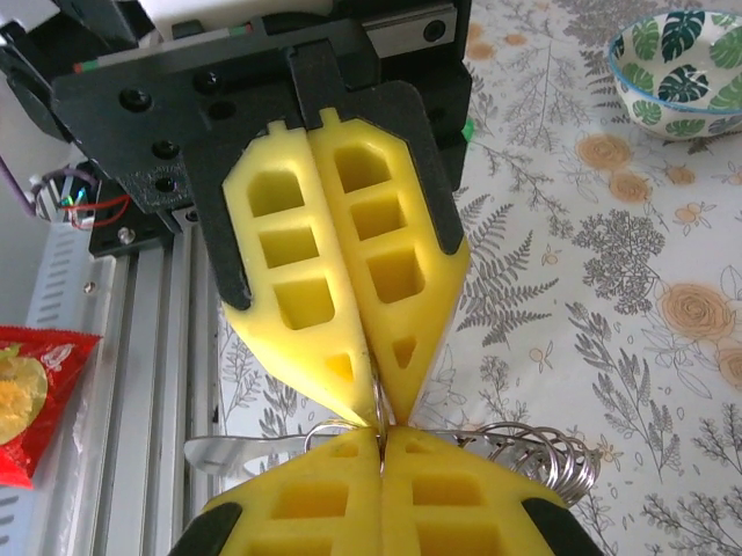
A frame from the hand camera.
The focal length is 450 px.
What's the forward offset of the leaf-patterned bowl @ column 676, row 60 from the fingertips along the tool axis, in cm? approximately 34.0 centimetres
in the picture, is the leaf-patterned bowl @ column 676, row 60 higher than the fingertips yes
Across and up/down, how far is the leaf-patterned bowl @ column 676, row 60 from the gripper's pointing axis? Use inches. 9.9 inches to the right, then 3.1 inches up
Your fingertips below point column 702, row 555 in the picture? no
